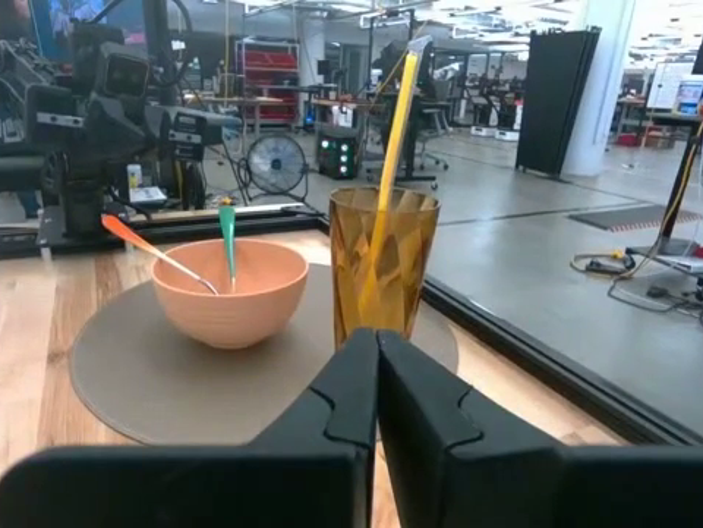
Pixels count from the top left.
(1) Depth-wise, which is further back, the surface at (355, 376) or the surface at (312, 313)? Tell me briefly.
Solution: The surface at (312, 313), by depth.
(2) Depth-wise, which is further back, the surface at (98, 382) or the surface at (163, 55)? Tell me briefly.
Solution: The surface at (163, 55), by depth.
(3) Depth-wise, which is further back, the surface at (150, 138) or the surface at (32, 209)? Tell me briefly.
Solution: The surface at (32, 209), by depth.
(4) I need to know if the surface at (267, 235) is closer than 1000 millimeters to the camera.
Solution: yes
